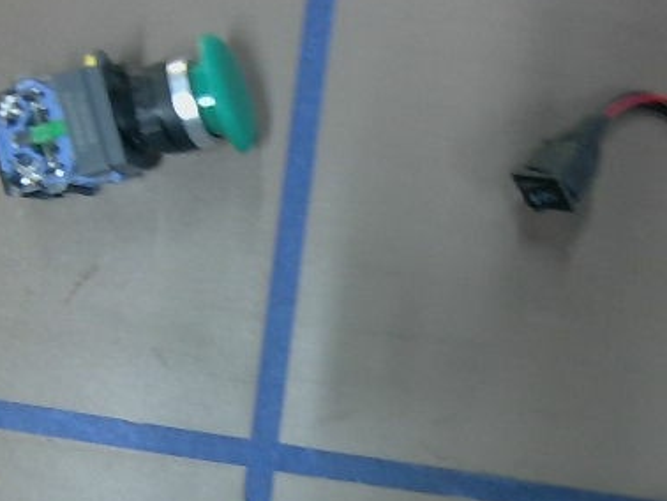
Give me the depth of the point at (450, 140). Round it.
=> Approximately 0.29 metres
Roughly how far is the point at (281, 334) from the point at (450, 140) in the actual scene? Round it.
=> Approximately 0.09 metres
Give the depth of the point at (202, 34) relative to the camera. Round it.
=> Approximately 0.29 metres
Find the distance between the point at (337, 64) and the camera. Round it.
=> Approximately 0.29 metres
Measure the straight-line distance from the point at (337, 64) to the point at (226, 415). Round it.
=> Approximately 0.13 metres
